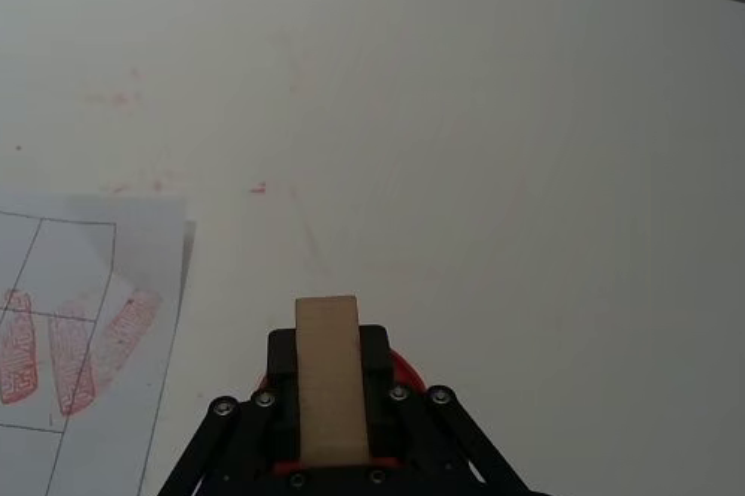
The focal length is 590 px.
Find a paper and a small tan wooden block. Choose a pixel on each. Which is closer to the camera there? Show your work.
Paper: pixel (6, 321), depth ≈ 21.9 cm
Small tan wooden block: pixel (335, 439), depth ≈ 14.1 cm
Comparison: 14.1 < 21.9
Closer to the camera: small tan wooden block
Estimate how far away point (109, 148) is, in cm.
26.0
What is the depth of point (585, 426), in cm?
22.4
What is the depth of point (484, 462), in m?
0.12
